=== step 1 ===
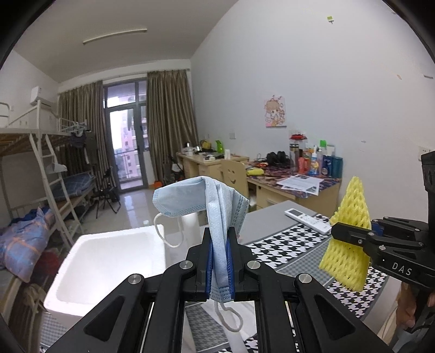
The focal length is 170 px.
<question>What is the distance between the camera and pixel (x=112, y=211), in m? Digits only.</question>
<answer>2.44</answer>
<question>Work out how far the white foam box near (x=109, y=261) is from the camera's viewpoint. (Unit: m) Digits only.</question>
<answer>0.23</answer>
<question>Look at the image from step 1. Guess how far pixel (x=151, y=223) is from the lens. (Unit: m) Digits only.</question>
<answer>2.06</answer>
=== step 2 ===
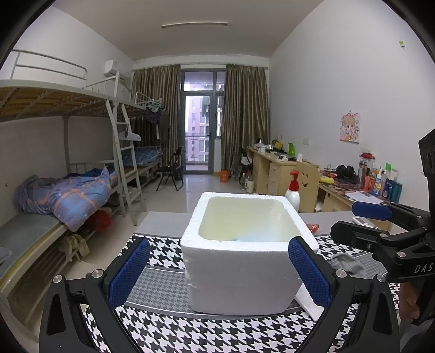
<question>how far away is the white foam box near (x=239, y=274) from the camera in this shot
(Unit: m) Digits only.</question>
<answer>0.18</answer>
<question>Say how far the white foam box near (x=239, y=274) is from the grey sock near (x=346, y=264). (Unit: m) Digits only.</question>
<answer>0.30</answer>
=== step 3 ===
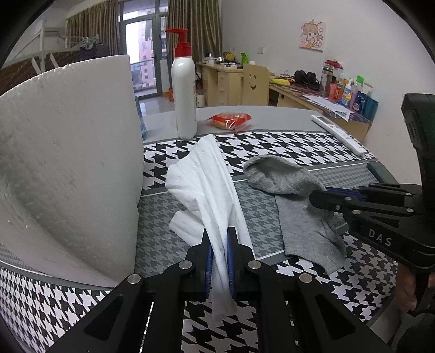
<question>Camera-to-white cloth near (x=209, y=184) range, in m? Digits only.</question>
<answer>0.13</answer>
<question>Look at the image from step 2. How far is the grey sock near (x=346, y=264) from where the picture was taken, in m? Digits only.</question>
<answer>0.28</answer>
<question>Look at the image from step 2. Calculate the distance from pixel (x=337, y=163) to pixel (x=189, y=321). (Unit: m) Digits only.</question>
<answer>1.84</answer>
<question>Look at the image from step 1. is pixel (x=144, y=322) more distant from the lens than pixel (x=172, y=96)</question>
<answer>No</answer>
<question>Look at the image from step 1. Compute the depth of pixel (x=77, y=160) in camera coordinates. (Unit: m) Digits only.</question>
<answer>2.60</answer>
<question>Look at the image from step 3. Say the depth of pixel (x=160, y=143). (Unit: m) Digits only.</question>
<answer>0.27</answer>
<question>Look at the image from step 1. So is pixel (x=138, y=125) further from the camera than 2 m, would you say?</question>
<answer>Yes</answer>
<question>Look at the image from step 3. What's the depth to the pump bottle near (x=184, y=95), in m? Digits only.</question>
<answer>0.22</answer>
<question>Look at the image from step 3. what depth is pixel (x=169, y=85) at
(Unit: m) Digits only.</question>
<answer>2.91</answer>
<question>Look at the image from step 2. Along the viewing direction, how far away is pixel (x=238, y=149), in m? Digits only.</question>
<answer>3.46</answer>
